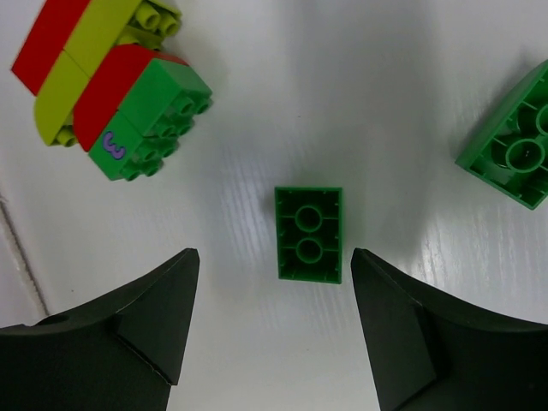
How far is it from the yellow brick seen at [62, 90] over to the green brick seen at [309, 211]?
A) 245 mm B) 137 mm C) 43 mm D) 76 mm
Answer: B)
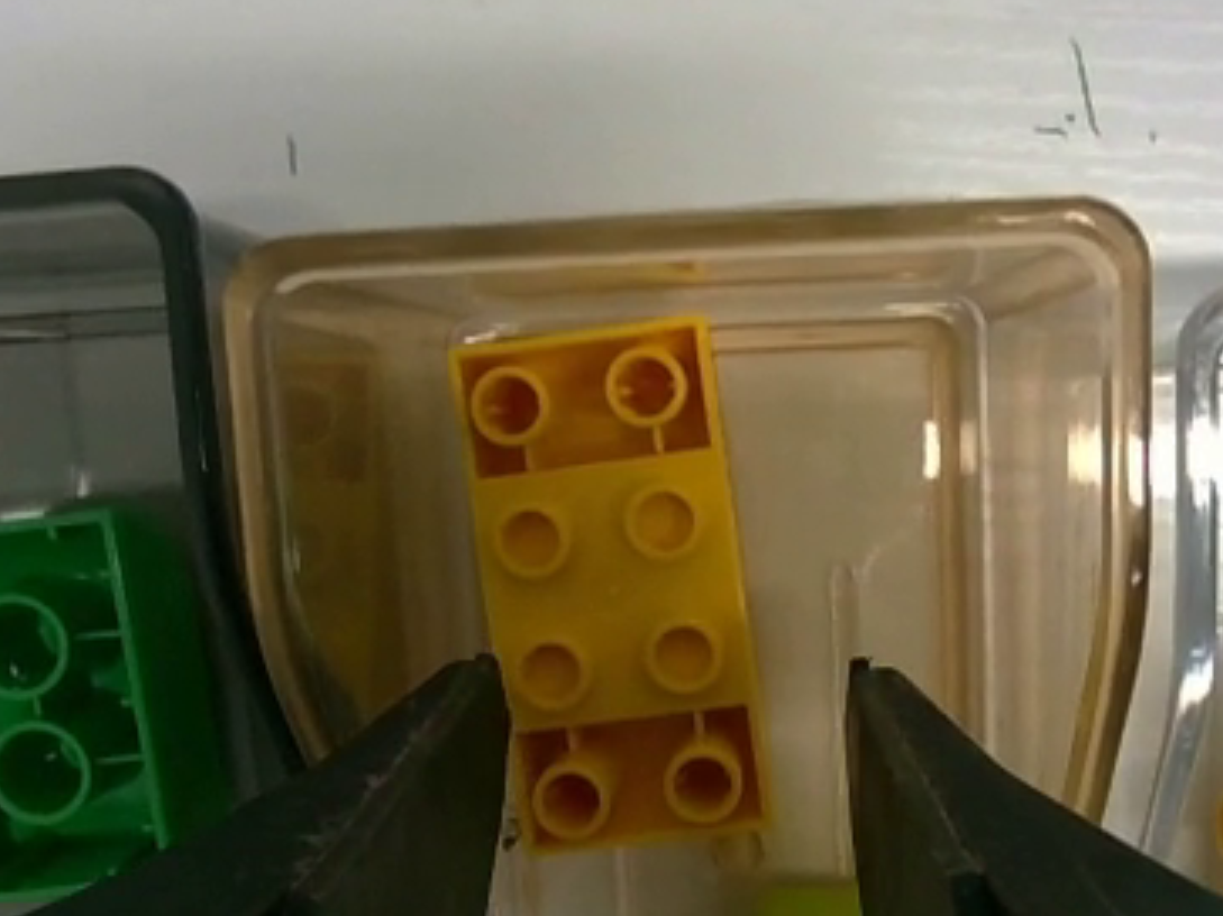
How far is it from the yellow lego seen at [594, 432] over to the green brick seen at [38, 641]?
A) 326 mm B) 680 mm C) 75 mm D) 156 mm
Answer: C)
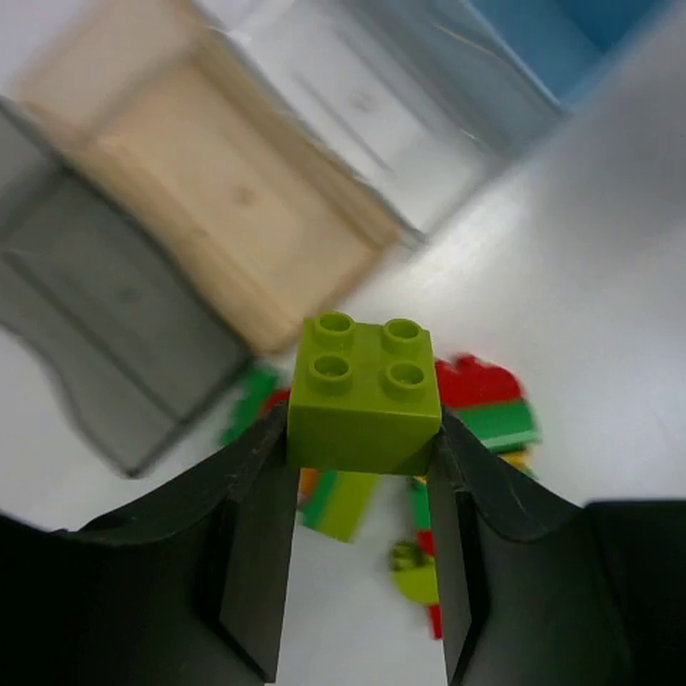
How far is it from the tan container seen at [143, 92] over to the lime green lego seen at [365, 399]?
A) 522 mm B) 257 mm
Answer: B)
